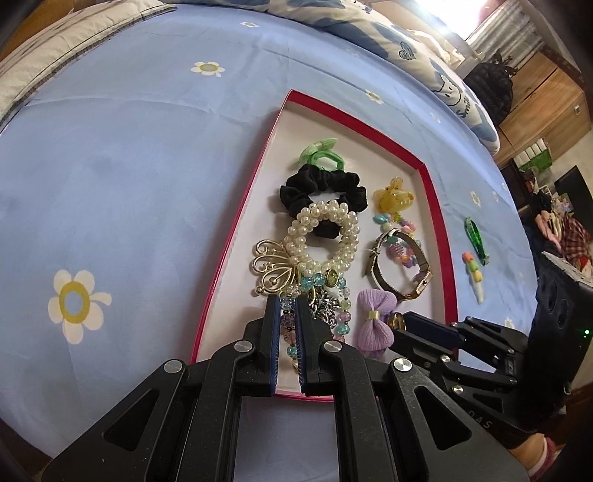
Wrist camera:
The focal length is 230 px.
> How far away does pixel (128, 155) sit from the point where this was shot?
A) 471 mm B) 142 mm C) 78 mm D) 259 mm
B)
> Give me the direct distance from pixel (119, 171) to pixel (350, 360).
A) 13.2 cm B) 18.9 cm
B)
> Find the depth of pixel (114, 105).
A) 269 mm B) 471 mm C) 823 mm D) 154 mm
D)
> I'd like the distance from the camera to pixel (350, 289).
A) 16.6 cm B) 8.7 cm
A)
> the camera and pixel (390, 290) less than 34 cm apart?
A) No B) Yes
B)
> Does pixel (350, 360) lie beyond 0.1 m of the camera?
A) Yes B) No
B)
